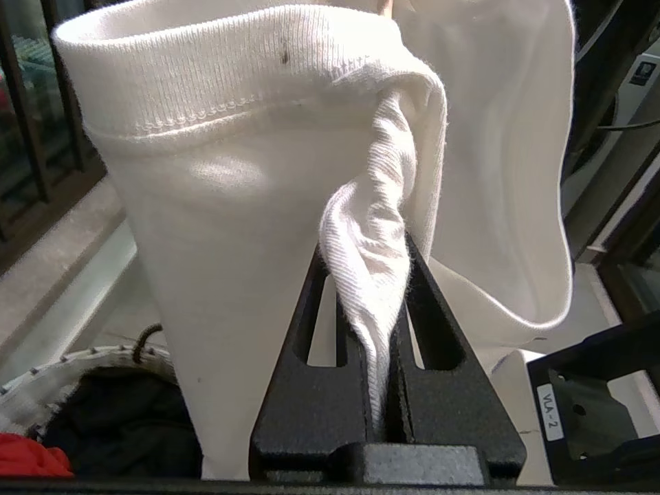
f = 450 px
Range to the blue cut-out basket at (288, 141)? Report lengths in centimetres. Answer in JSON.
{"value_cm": null}
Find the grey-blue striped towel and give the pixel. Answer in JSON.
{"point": null}
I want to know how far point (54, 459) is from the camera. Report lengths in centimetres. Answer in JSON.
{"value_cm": 55.6}
